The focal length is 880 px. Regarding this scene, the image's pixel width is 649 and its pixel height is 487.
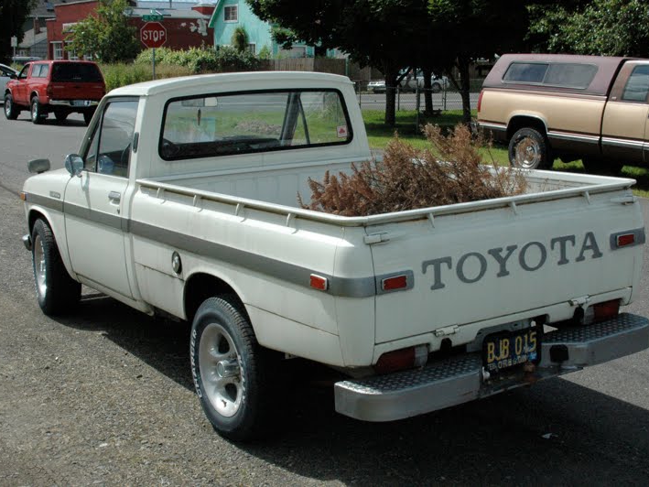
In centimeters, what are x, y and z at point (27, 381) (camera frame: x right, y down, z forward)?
(-187, 87, 556)

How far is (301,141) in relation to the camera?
618 cm

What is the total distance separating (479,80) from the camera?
54.8 meters

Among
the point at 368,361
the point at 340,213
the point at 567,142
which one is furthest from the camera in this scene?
the point at 567,142

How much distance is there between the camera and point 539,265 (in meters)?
4.28

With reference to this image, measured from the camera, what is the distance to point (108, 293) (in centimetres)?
589

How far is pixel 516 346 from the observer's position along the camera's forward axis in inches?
168

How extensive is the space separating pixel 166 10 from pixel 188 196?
238 ft

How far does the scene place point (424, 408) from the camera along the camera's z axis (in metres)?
3.85

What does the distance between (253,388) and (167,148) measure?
77.8 inches

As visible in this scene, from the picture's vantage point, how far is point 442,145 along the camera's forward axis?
4945mm

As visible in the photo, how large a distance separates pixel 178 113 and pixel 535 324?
262 centimetres

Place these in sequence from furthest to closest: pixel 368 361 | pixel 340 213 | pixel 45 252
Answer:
pixel 45 252 > pixel 340 213 > pixel 368 361

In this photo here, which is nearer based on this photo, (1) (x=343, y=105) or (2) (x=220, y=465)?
(2) (x=220, y=465)

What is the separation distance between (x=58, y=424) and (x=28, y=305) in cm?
261

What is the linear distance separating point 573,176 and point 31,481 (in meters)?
3.48

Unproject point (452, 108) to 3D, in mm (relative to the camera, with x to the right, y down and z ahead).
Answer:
(5041, -5311, 34716)

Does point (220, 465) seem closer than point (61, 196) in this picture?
Yes

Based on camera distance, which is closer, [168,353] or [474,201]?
[474,201]

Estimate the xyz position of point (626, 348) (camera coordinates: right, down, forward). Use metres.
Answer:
(1.55, 0.54, 4.53)

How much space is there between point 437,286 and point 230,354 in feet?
4.11

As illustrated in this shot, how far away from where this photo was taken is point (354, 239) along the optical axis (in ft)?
12.3

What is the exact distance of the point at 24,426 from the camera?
4.86 metres
